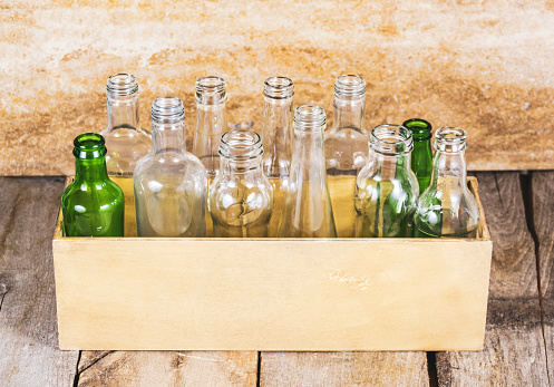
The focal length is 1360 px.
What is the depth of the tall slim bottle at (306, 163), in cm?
122.3
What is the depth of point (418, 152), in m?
1.290
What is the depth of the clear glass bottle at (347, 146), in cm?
129.3
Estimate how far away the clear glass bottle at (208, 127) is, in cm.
127.0
